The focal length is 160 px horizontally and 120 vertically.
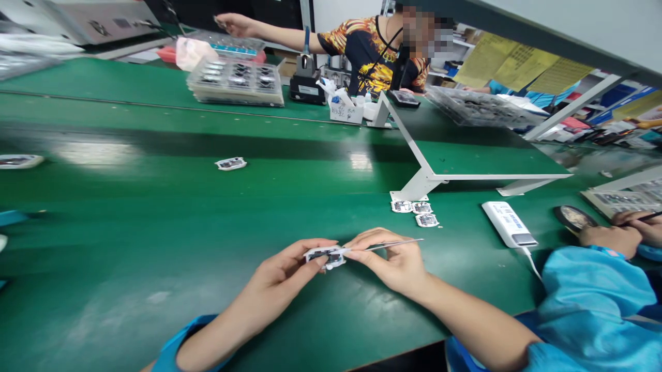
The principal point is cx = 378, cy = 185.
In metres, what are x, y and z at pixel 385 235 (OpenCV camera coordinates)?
(0.009, 0.081, 0.201)

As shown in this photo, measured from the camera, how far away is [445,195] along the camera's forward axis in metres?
0.451

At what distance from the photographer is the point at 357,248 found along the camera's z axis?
19.7 centimetres

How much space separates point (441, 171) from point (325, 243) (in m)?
0.241

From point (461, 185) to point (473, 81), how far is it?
428 mm

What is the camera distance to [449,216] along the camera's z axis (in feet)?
1.304

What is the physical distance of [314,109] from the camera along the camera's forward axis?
60.7 centimetres

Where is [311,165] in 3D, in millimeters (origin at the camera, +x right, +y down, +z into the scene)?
(-175, -70, 424)

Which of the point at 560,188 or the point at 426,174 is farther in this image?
the point at 560,188

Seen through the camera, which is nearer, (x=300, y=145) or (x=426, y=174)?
(x=426, y=174)

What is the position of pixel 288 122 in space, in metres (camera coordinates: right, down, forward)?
(-0.292, -0.274, 0.530)

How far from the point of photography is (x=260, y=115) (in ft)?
1.707

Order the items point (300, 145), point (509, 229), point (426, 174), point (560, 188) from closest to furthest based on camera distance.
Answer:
point (426, 174) → point (509, 229) → point (300, 145) → point (560, 188)

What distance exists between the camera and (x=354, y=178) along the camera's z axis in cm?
41.6

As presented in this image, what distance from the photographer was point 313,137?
51.0cm

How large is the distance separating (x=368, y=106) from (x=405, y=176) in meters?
0.411

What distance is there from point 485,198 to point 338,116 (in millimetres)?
596

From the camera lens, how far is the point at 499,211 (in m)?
0.418

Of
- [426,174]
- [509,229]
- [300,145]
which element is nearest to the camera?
[426,174]

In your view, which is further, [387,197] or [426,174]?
[387,197]

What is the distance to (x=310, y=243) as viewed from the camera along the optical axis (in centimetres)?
21.1

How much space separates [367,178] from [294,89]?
544 millimetres

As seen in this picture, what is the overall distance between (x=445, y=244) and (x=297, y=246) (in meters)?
0.292
